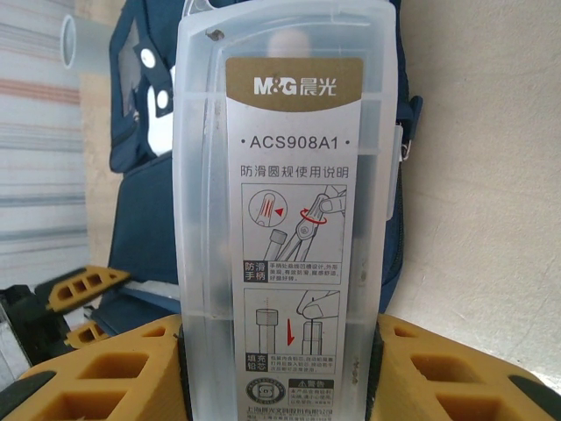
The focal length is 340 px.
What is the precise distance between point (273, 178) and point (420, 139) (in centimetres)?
17.7

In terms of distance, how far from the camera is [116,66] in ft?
1.253

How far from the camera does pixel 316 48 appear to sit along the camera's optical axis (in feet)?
0.222

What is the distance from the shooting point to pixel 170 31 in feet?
0.866

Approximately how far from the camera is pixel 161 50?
0.899 ft

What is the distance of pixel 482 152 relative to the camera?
193 millimetres

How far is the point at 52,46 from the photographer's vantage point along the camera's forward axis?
2.330 feet

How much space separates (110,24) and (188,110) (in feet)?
2.040

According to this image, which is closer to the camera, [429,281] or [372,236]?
[372,236]

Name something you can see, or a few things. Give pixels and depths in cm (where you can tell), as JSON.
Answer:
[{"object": "narrow clear plastic box", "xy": [286, 219]}, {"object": "backpack", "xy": [139, 219], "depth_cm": 30.6}]

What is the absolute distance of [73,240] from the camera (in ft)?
2.476

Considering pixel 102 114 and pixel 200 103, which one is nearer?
pixel 200 103

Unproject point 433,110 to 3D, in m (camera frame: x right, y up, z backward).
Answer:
(0.094, 0.061, -0.211)

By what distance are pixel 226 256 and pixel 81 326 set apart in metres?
0.250

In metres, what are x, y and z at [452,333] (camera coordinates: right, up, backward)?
(0.107, -0.078, -0.212)

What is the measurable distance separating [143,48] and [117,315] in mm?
223

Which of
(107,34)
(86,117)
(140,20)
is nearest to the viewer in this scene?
(140,20)

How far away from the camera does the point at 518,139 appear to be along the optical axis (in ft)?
0.594
